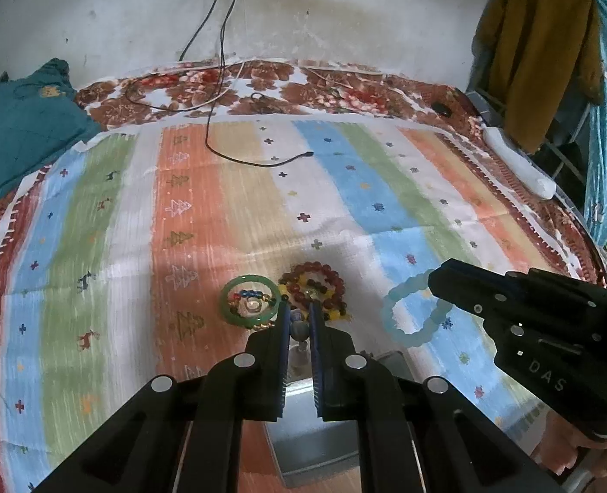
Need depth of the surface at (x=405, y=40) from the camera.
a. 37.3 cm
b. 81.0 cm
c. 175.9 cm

b

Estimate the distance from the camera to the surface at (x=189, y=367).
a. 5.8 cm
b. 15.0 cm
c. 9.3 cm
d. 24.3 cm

d

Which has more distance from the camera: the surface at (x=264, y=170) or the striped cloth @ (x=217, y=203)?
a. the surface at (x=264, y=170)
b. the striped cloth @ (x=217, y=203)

a

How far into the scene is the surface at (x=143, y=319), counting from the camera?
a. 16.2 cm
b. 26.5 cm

b

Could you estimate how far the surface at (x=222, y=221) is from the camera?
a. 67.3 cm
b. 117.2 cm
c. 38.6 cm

c

